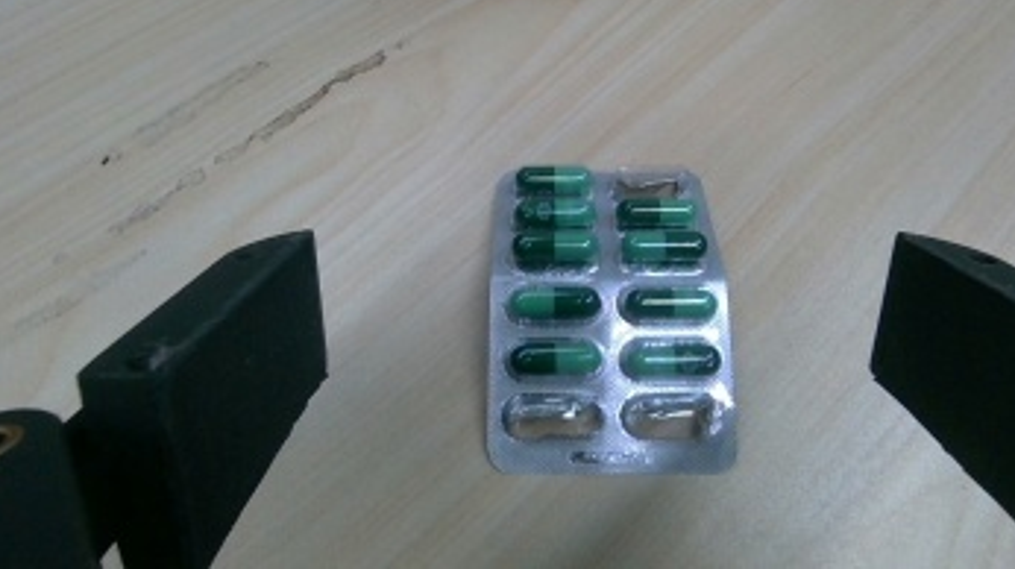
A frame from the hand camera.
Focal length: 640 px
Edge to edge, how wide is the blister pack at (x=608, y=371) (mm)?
59 millimetres.
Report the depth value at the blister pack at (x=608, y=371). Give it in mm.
153 millimetres.
